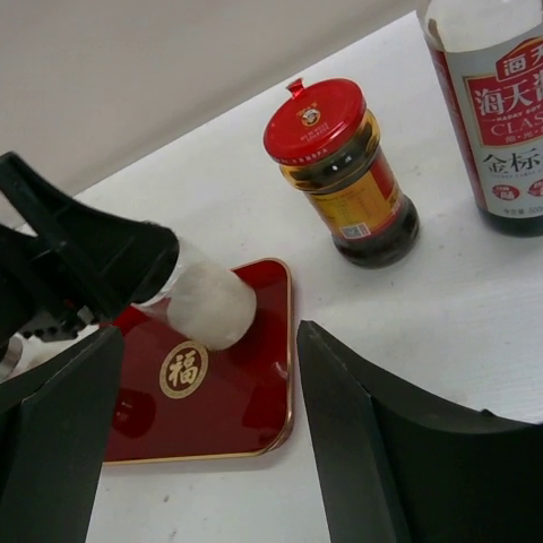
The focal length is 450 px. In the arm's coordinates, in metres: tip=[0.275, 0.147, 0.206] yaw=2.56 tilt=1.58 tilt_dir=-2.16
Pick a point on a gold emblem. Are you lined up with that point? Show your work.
Gold emblem: at (182, 373)
Going straight down, the gripper lands at: (398, 472)
Gap right in the image ≈ -0.165 m
Gap up in the image ≈ 0.115 m
Image right, in the arm's axes = (cos(yaw), sin(yaw)) = (cos(2.56), sin(2.56)) = (-0.836, 0.549)
Image up, in the arm's axes = (-sin(yaw), cos(yaw)) = (-0.549, -0.836)
Move = gap right × image right + gap up × image up = -0.165 × (-0.836, 0.549) + 0.115 × (-0.549, -0.836) = (0.075, -0.187) m
Target = tip + move = (0.275, 0.147) + (0.075, -0.187) = (0.350, -0.040) m
Distance to move = √(0.075² + (-0.187)²) = 0.201 m
Lined up (within 0.02 m)? 0.201 ≥ 0.02, so no
